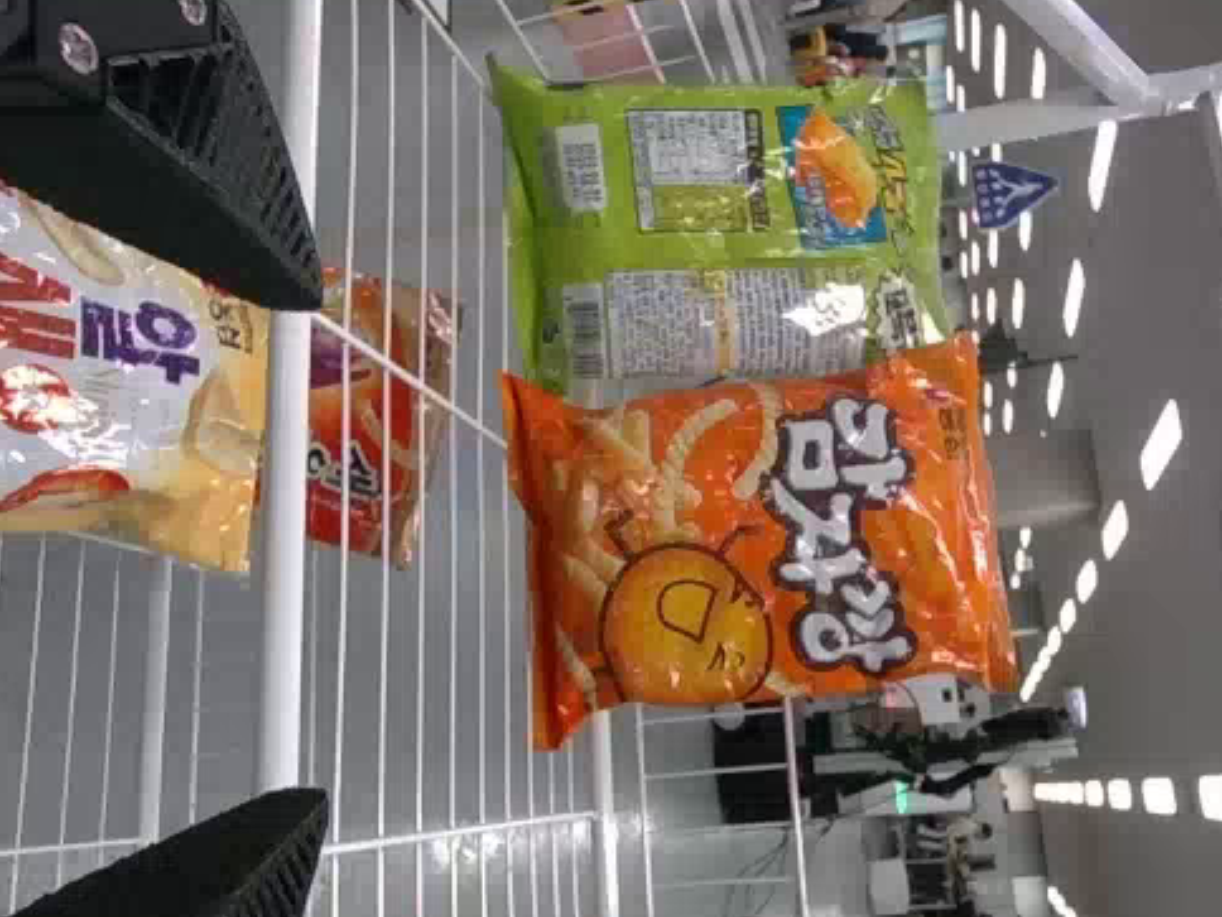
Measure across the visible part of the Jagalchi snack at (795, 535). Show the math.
True size ≈ 21.6 cm
Endpoints: (529, 561), (994, 517)
Size in the image = √((994 − 529)² + (561 − 517)²) = 467 px
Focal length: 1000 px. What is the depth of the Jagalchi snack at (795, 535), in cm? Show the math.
Distance = focal length × true size ÷ size in the image = 1000 × 21.6 ÷ 467 = 46.3 cm
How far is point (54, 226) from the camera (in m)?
0.449
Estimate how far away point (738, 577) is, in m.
0.440
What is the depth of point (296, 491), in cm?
28.5
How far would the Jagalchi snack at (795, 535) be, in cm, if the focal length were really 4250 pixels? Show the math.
Distance = focal length × true size ÷ size in the image = 4250 × 21.6 ÷ 467 = 196.6 cm
